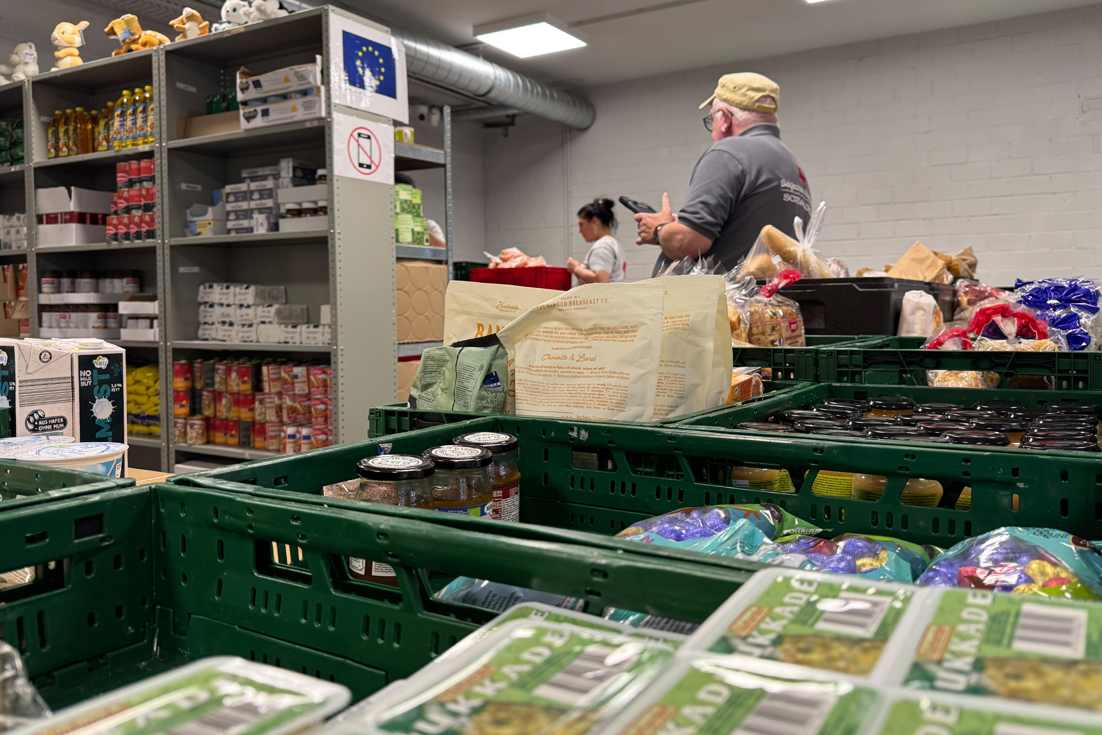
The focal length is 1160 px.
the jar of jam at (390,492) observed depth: 1.023 m.
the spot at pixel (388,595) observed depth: 0.828 m.
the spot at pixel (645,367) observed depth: 1.352 m.
